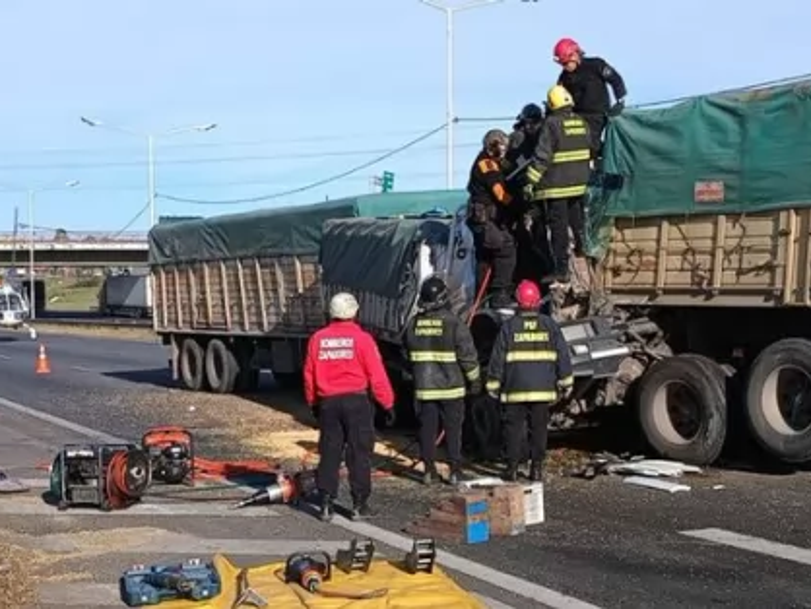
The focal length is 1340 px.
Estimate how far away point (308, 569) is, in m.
5.965
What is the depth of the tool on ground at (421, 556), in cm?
610.9
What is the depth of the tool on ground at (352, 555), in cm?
616.4
